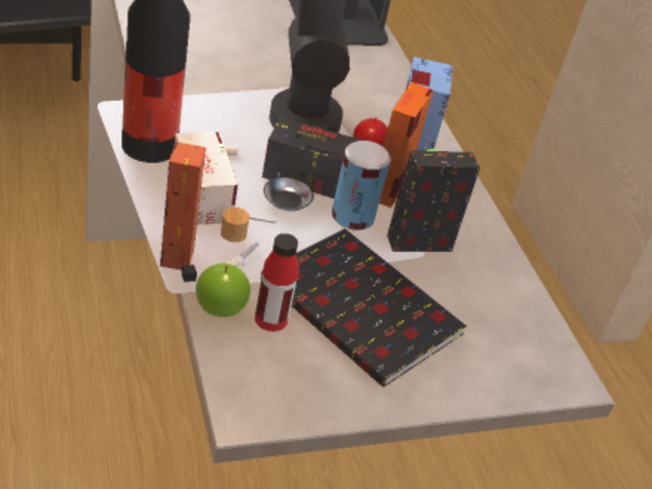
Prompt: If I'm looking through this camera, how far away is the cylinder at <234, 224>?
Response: About 140 cm.

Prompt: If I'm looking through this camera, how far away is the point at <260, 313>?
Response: About 130 cm.

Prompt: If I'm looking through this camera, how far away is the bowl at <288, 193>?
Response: About 152 cm.

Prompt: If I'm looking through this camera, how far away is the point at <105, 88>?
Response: About 236 cm.

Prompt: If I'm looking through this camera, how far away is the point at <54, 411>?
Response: About 223 cm.

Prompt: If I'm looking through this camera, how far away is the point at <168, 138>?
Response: About 151 cm.

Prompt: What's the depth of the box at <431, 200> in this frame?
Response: Its depth is about 141 cm.

